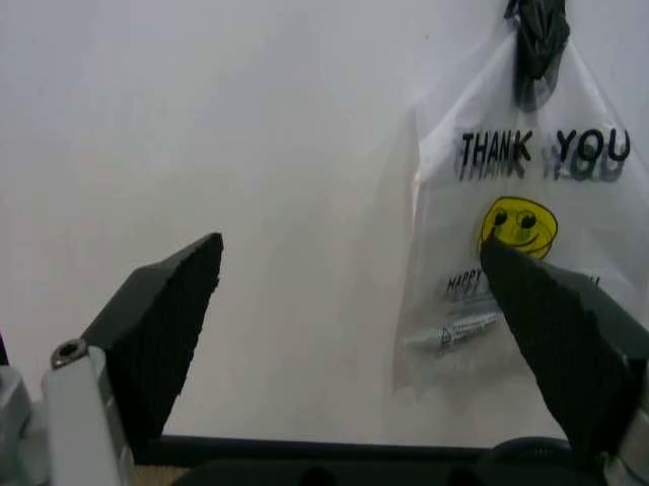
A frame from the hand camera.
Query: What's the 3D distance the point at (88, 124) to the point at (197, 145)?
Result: about 0.151 m
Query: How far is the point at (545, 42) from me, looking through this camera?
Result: about 0.395 m
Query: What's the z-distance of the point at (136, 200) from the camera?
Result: about 0.481 m
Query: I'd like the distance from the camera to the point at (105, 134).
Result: about 0.458 m
